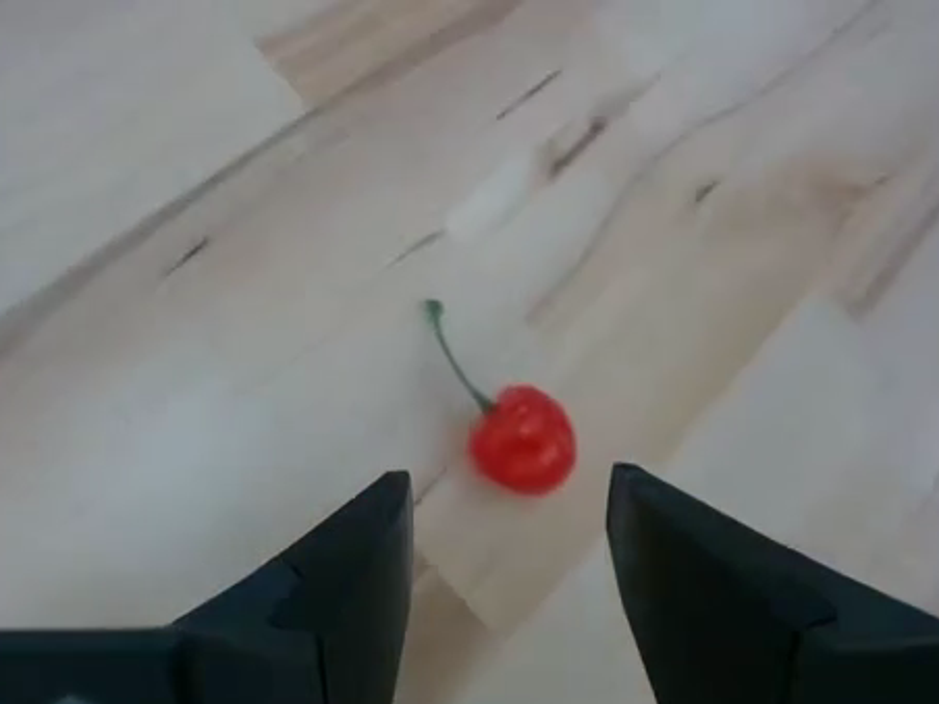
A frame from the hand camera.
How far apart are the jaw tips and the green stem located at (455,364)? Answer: 6.6 cm
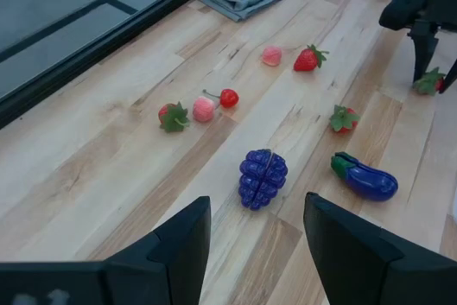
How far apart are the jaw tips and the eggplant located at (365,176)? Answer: 23.8 cm
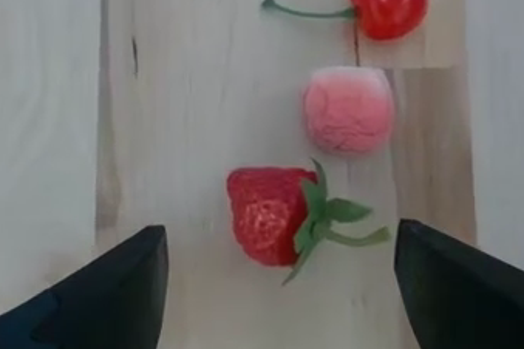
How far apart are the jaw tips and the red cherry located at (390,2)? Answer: 9.5 cm
